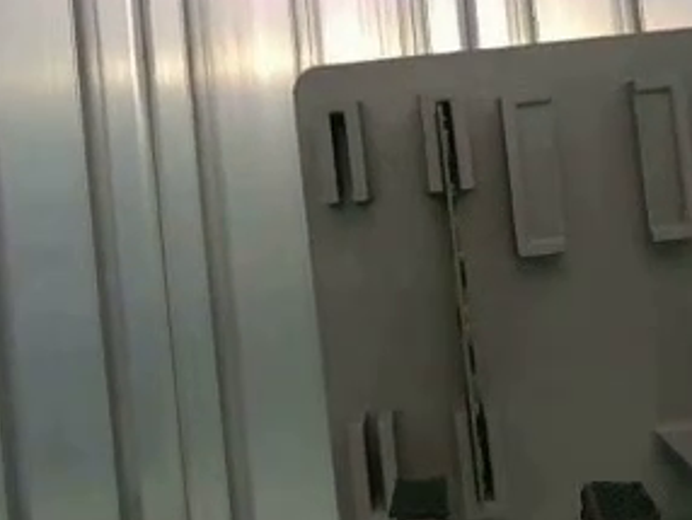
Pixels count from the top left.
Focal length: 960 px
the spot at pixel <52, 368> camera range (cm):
36.5
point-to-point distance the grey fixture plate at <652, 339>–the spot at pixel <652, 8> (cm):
12.1
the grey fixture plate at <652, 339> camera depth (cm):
34.0
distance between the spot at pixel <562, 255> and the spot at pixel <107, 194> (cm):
16.7
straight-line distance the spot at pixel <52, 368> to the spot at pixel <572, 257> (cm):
19.1
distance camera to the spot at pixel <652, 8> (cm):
33.7
